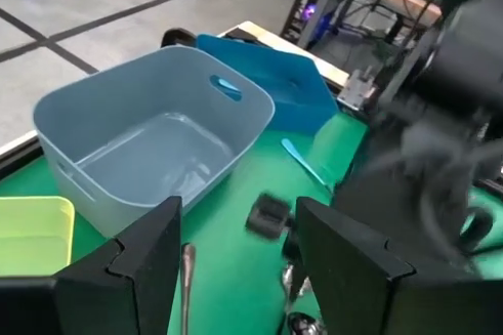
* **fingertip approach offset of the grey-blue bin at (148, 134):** 15.4in
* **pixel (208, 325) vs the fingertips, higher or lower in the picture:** lower
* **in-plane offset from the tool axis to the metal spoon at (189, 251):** left 1.4in and down 7.4in
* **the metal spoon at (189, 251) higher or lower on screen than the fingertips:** lower
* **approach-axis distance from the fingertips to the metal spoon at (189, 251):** 9.2in
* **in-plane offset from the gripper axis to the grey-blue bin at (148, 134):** left 4.1in and down 3.6in
